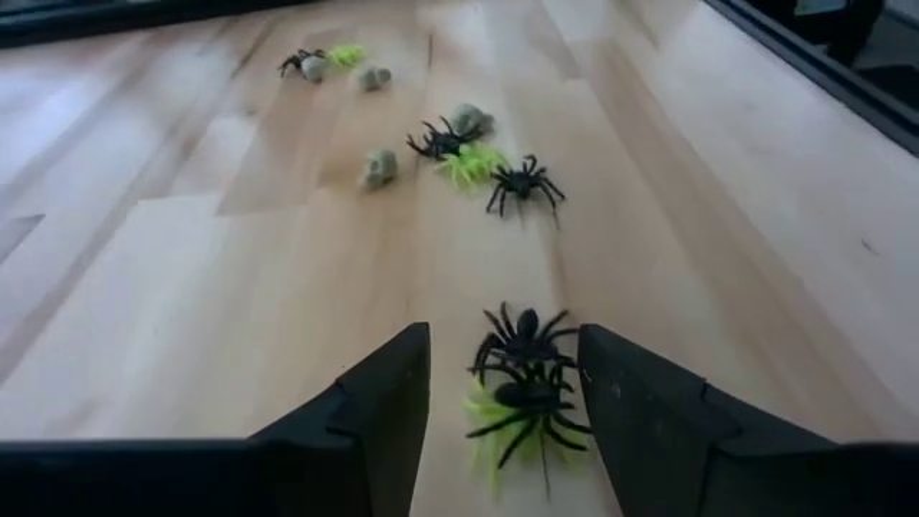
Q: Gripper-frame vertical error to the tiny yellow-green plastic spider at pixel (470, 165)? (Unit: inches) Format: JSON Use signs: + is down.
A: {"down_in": -1.1}
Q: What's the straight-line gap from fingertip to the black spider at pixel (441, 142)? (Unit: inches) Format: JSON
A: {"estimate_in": 4.9}
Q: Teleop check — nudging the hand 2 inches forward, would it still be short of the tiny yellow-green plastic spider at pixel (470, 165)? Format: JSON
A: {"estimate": true}
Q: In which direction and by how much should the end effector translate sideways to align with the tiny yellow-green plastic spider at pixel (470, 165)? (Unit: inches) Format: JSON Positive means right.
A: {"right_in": -0.3}
